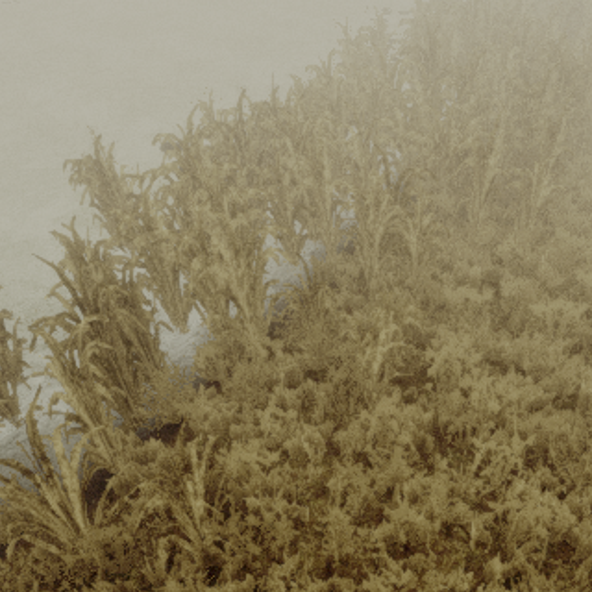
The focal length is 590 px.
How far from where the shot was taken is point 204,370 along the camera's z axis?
6.75 metres

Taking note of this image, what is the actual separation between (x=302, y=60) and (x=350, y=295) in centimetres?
1326

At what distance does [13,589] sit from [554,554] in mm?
4333

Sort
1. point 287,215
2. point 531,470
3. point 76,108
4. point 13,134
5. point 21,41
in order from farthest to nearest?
point 21,41 → point 76,108 → point 13,134 → point 287,215 → point 531,470

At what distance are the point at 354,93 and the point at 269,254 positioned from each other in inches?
272

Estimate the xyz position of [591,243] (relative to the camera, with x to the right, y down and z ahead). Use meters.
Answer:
(3.98, -0.69, 7.65)

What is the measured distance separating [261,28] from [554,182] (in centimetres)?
1595

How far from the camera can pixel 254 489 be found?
17.1 feet

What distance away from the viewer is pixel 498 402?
5.64m

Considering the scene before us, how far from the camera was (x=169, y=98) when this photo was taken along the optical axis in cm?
1676

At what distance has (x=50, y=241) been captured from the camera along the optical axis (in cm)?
1078

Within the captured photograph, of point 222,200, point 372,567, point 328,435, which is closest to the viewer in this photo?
point 372,567

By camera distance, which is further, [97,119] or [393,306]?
[97,119]

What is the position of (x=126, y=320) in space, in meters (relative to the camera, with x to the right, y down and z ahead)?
(-1.67, 0.29, 6.20)

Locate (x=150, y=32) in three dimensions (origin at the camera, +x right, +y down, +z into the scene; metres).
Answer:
(-4.87, -9.01, 22.32)

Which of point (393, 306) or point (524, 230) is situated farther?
point (524, 230)

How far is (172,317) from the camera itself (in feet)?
25.2

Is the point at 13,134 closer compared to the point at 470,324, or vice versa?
the point at 470,324

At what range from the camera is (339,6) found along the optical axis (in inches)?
948

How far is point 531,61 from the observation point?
13008 millimetres

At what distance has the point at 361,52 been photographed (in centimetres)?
1425

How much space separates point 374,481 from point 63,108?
14484mm

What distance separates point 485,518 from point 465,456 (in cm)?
88
